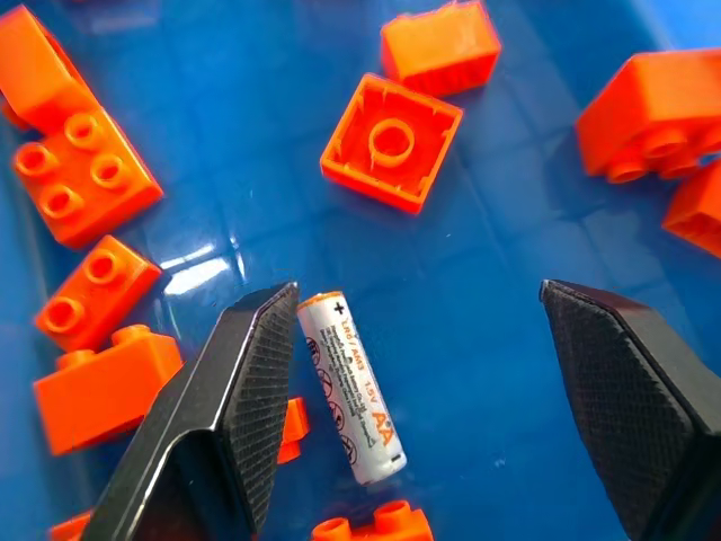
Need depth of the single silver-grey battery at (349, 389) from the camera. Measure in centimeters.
11.4
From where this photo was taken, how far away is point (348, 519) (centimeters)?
11.8
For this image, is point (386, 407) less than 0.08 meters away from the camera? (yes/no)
No.
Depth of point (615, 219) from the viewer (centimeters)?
13.6
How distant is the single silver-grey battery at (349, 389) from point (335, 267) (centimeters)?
3.9
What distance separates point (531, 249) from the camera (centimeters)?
13.5
